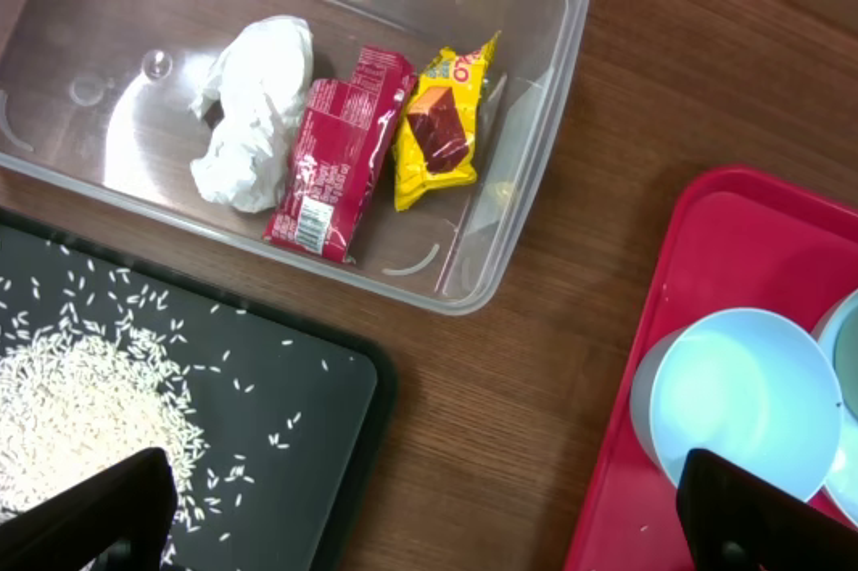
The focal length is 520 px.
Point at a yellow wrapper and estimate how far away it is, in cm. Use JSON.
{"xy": [435, 145], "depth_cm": 28.7}
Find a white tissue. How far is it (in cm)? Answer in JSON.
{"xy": [259, 74], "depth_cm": 27.6}
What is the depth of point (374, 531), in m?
0.31
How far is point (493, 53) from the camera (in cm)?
33.3
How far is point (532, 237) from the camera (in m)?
0.33
